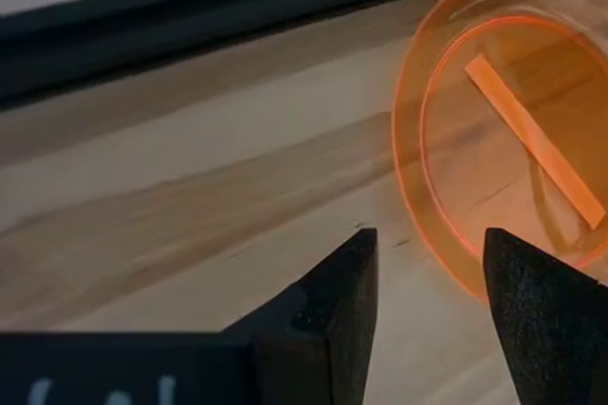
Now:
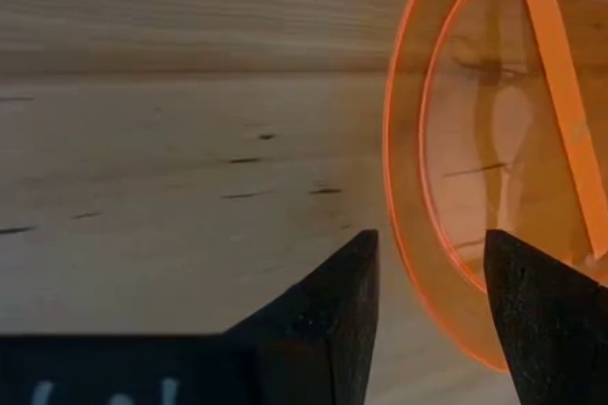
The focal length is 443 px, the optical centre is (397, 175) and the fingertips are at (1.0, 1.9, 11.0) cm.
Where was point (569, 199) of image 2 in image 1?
[557, 195]
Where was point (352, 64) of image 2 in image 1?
[376, 172]
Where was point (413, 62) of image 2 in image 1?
[411, 154]
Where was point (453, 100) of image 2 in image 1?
[449, 164]
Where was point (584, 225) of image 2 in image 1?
[575, 210]
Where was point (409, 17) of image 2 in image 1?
[395, 130]
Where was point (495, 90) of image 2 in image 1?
[476, 146]
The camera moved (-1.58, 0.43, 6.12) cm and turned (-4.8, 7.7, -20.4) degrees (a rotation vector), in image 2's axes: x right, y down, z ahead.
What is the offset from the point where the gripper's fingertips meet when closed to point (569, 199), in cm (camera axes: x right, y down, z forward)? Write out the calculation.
In image 1: (557, 195)
Lens distortion: small
Corrected for the turn = (557, 195) rotated by (4.8, -7.7, 20.4) degrees = (483, 201)
Parallax in x = 483 - 569 = -86 px
Pixels from centre = 483 - 397 = 86 px
Depth = (focal length · move right - pixels from centre · move ahead) / parallax = (443 · (-1.58) - 86 · 6.12) / (-86) = (-699.94 - 526.32) / (-86) = -1226.26 / (-86) = 14.3 cm
Right of the camera = (x - centre x) · depth / focal length = (569 - 397) · 14.3 / 443 = 5.6 cm
Down from the camera = (y - centre y) · depth / focal length = (199 - 175) · 14.3 / 443 = 0.8 cm
From the fingertips = (right, down, depth) - fingertips = (5.6, 0.8, 14.3) - (1.0, 1.9, 11.0) = (4.6, -1.1, 3.3) cm
Would the fingertips close on that exact spot? no
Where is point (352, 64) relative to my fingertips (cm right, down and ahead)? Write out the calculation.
In image 1: (376, 172)
Lens distortion: small
Corrected for the turn = (376, 172) rotated by (4.8, -7.7, 20.4) degrees = (326, 117)
Parallax in y = 117 - 64 = 53 px
Pixels from centre = 117 - 175 = -58 px
Depth = (focal length · move down - pixels from centre · move ahead) / parallax = (443 · 0.43 - (-58) · 6.12) / 53 = (190.49 - (-354.96)) / 53 = 545.45 / 53 = 10.3 cm
Right of the camera = (x - centre x) · depth / focal length = (352 - 397) · 10.3 / 443 = -1.0 cm
Down from the camera = (y - centre y) · depth / focal length = (64 - 175) · 10.3 / 443 = -2.6 cm
From the fingertips = (right, down, depth) - fingertips = (-1.0, -2.6, 10.3) - (1.0, 1.9, 11.0) = (-2.0, -4.5, -0.7) cm
Would the fingertips close on that exact spot? no
